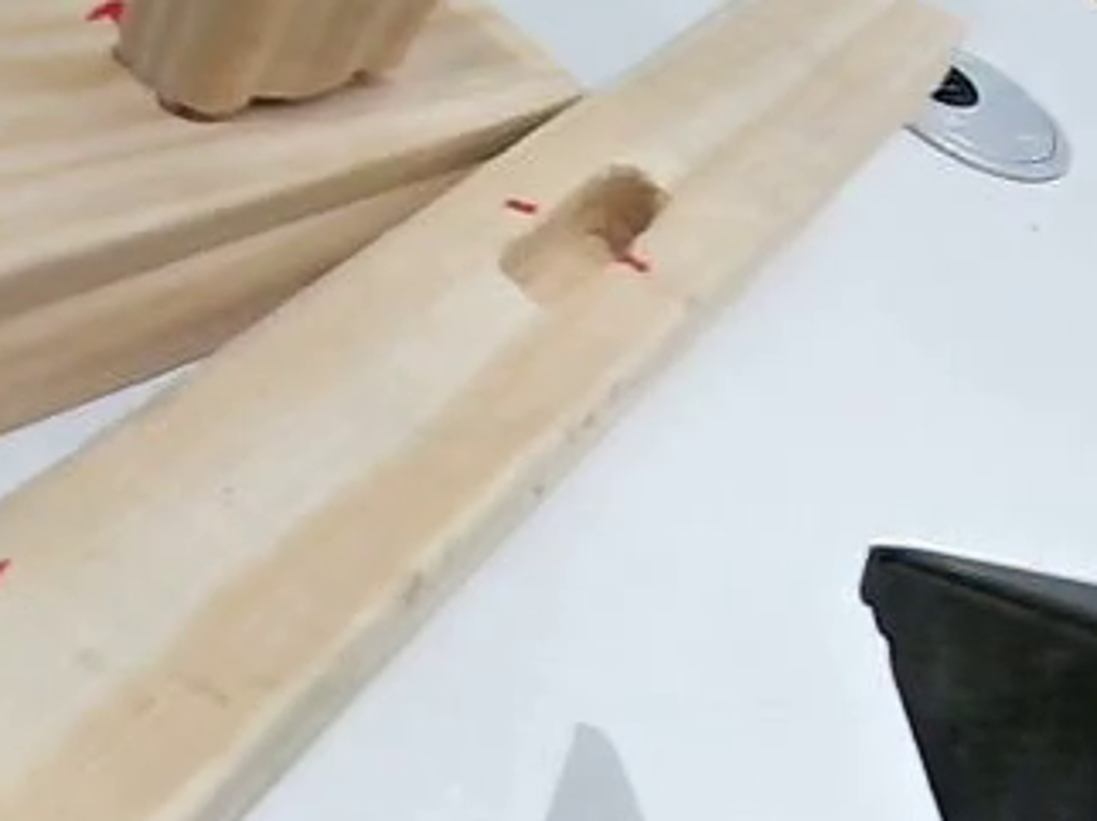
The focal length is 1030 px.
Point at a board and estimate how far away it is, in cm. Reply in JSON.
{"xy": [182, 601], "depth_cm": 10.5}
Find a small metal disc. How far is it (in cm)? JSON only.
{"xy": [986, 124], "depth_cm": 25.0}
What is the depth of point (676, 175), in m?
0.171
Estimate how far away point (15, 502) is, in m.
0.109
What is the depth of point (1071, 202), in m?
0.238
